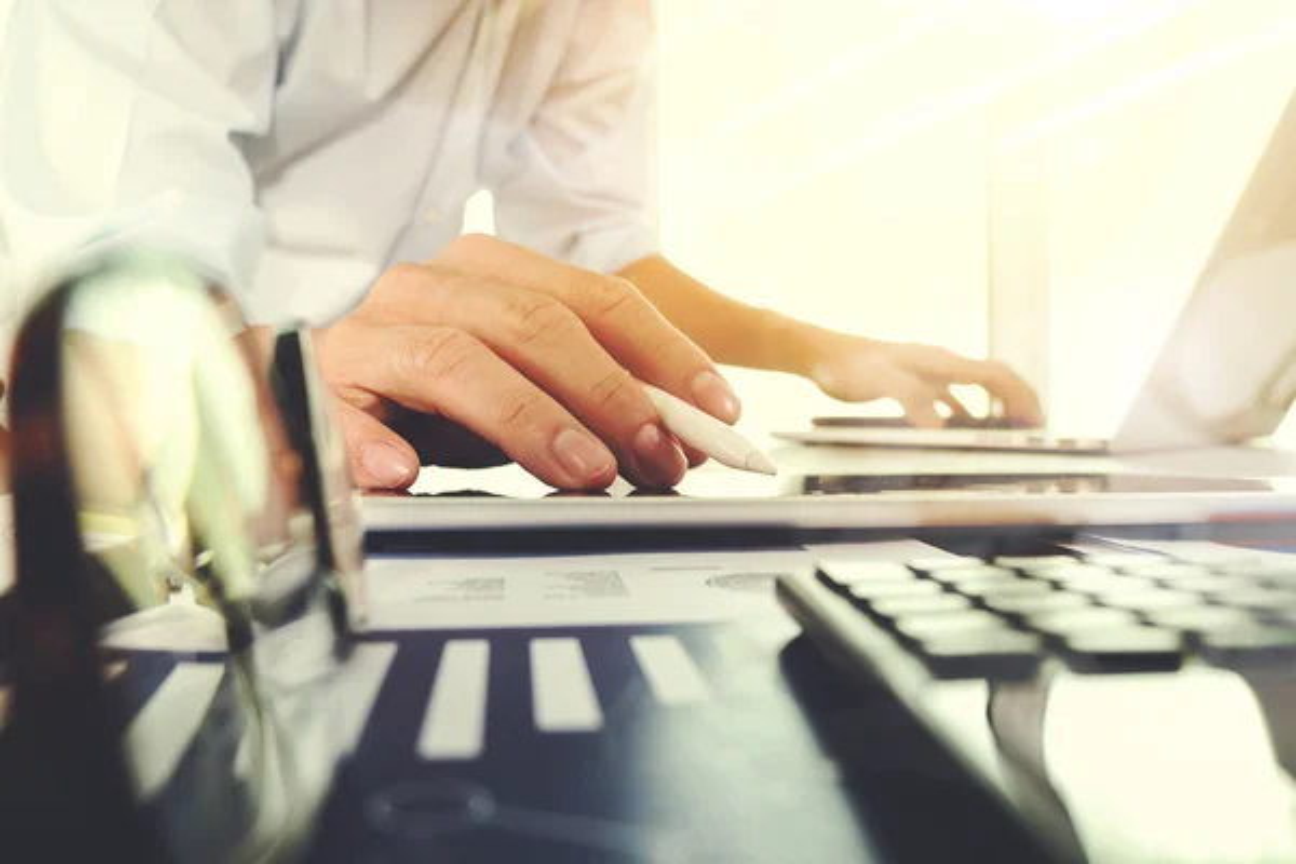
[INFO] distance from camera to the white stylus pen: 0.366 metres.
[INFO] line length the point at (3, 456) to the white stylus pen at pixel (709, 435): 0.229 metres.
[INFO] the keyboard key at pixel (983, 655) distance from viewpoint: 0.190 metres.
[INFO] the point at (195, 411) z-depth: 0.228 metres.
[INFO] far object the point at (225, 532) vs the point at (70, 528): The point at (225, 532).
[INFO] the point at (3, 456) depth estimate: 0.164 metres.
